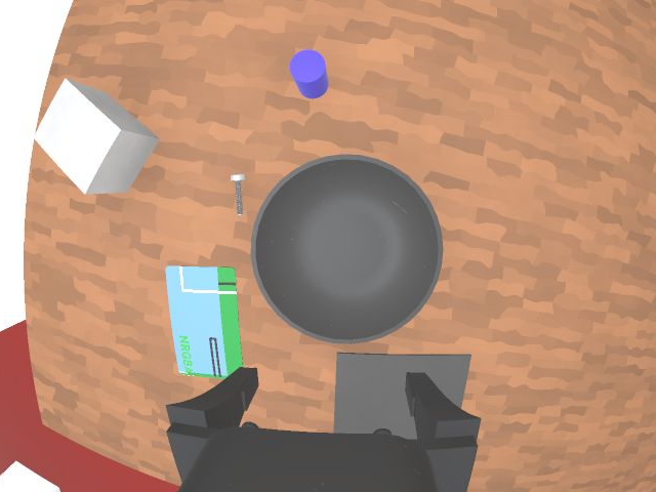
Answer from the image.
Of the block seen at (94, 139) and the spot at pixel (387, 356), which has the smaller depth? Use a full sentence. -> Comparing the block seen at (94, 139) and the spot at pixel (387, 356), the smaller distance from the camera belongs to the block seen at (94, 139).
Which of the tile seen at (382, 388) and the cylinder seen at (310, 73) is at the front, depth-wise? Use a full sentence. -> Between the tile seen at (382, 388) and the cylinder seen at (310, 73), the lens is nearest to the cylinder.
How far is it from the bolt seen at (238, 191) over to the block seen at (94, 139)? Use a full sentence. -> Between the bolt seen at (238, 191) and the block seen at (94, 139), the distance is 99 millimetres.
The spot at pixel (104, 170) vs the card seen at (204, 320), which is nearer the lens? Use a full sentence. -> When the spot at pixel (104, 170) and the card seen at (204, 320) are compared by distance to the camera, the closer is the spot at pixel (104, 170).
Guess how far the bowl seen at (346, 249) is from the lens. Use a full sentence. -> From the viewpoint of this photo, the bowl seen at (346, 249) is 234 millimetres away.
